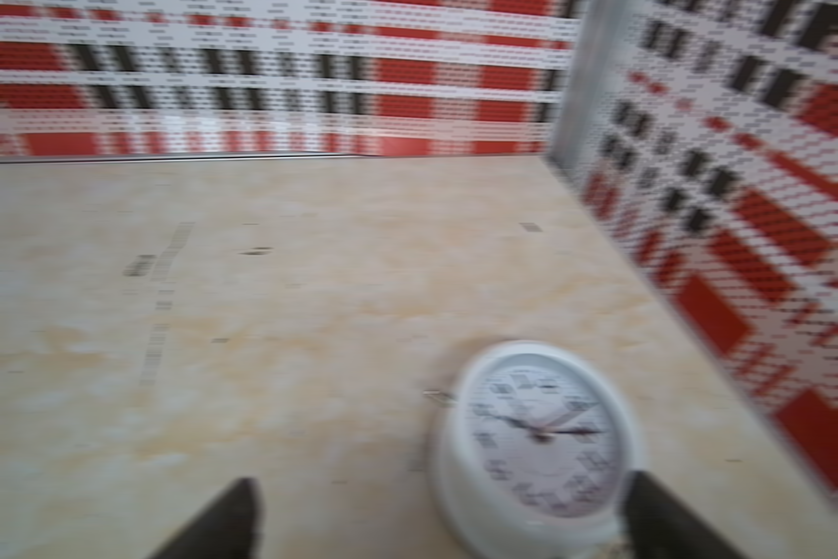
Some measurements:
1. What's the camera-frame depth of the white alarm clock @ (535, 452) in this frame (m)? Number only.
0.153
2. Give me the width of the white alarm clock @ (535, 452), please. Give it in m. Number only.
0.092
